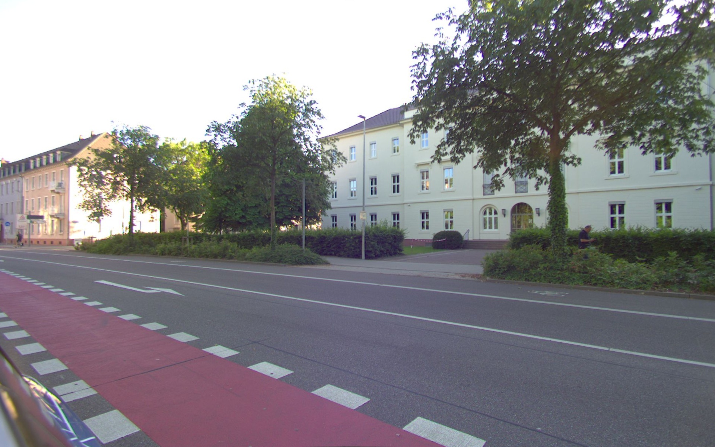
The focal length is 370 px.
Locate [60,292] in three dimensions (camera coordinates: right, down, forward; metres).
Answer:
(-7.49, 1.74, 9.54)

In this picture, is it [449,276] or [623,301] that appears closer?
[623,301]

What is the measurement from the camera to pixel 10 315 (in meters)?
6.71

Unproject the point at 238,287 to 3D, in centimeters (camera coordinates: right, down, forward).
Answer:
(-317, 177, 1039)

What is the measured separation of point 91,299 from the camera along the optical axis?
27.4ft

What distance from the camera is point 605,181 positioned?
27.6 metres

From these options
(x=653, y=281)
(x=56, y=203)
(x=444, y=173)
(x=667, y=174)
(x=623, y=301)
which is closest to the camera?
(x=623, y=301)

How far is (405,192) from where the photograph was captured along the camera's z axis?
3905 centimetres

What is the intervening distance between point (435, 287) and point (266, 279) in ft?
17.8

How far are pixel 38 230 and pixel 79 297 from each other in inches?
2534

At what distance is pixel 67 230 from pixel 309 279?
178 feet

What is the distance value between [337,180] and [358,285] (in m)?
35.6

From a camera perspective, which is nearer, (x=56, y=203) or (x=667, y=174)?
(x=667, y=174)

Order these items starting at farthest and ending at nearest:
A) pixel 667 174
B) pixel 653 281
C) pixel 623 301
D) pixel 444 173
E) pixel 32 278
pixel 444 173 → pixel 667 174 → pixel 32 278 → pixel 653 281 → pixel 623 301

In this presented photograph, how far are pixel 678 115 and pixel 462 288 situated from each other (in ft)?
24.5

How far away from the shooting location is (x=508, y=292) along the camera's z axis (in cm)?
969

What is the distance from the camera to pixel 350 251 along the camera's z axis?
2313 centimetres

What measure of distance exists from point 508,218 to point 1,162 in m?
101

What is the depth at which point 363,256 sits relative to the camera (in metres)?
22.5

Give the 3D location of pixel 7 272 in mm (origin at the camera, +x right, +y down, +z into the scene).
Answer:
(-14019, 1973, 15130)

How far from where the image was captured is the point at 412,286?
10.6 m

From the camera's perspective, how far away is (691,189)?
2449cm

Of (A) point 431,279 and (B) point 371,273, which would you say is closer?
(A) point 431,279
